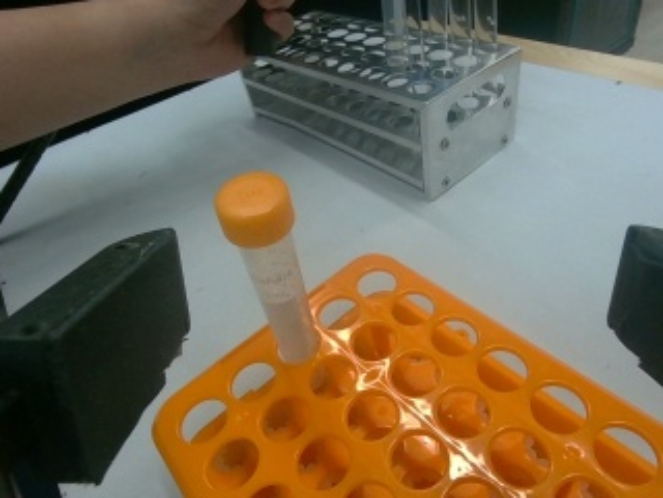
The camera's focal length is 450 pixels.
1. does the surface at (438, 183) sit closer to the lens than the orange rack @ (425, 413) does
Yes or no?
no
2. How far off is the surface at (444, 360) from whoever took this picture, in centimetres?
16.6 centimetres
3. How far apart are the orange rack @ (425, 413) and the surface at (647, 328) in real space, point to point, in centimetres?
9.1 centimetres
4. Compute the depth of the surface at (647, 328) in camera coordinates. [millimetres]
77 millimetres
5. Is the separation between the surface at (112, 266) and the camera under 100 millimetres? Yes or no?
yes
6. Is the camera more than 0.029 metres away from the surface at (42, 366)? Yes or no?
yes
